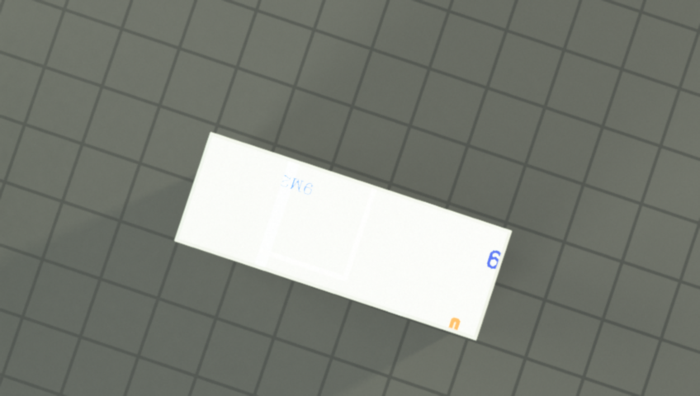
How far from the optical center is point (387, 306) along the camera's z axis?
458 mm

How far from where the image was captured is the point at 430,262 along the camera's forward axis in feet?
1.503

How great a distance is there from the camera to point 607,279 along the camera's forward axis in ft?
1.801

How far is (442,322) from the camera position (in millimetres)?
458

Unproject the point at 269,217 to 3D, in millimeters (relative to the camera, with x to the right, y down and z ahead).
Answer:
(-18, 4, 459)

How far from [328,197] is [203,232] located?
2.9cm

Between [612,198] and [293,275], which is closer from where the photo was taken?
[293,275]

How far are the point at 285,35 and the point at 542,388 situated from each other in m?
0.117

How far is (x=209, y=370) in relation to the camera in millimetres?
548

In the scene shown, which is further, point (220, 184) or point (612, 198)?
point (612, 198)

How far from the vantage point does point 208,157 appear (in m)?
0.459

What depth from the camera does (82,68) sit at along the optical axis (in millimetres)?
552

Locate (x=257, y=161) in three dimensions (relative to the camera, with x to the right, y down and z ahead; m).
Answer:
(-0.021, -0.008, 0.459)

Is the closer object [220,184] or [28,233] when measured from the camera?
[220,184]

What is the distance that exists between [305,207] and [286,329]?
0.096 metres

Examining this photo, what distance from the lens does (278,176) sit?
18.07 inches

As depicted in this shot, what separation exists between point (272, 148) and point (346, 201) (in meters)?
0.095
